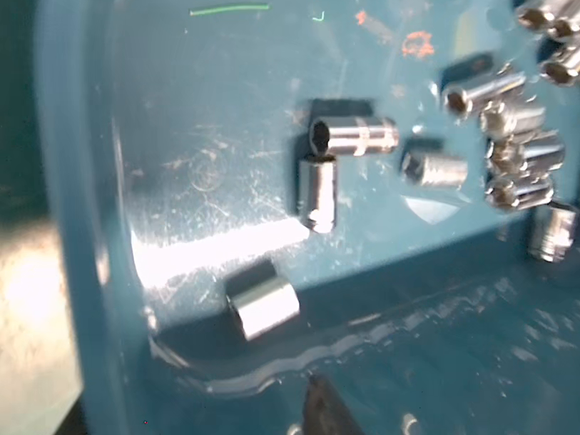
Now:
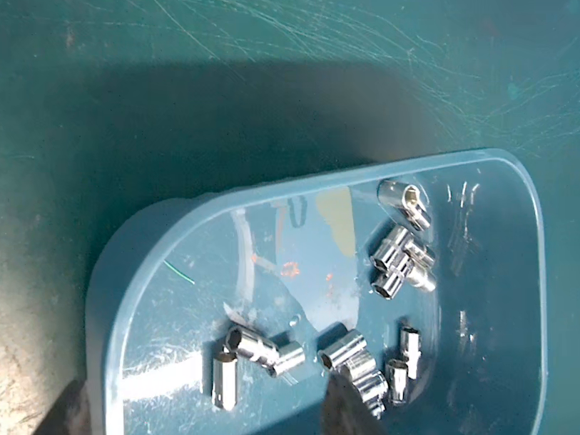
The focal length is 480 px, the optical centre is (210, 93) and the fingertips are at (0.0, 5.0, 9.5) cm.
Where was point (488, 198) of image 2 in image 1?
out of view
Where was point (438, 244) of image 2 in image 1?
out of view
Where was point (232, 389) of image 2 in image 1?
[329, 207]
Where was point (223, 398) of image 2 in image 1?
[317, 216]
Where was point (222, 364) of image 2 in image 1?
[317, 167]
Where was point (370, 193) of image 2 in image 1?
out of view
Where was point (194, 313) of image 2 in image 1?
[262, 93]
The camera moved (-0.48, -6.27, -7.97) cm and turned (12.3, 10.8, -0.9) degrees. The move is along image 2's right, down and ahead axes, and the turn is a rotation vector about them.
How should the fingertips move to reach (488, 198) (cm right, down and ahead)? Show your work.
In image 1: out of view, so can't triangulate
Depth by eye ≈ 27.3 cm
Right of the camera ≈ 15.9 cm
Down from the camera ≈ 5.6 cm
Offset = (right, down, depth) - fingertips = (15.9, 5.6, 27.3) - (0.0, 5.0, 9.5) = (15.9, 0.6, 17.8) cm
Is that point where the fingertips would close? no
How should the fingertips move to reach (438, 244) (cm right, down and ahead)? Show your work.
In image 1: out of view, so can't triangulate
Depth by eye ≈ 30.0 cm
Right of the camera ≈ 14.3 cm
Down from the camera ≈ 8.8 cm
Offset = (right, down, depth) - fingertips = (14.3, 8.8, 30.0) - (0.0, 5.0, 9.5) = (14.3, 3.8, 20.5) cm
Is that point where the fingertips would close? no
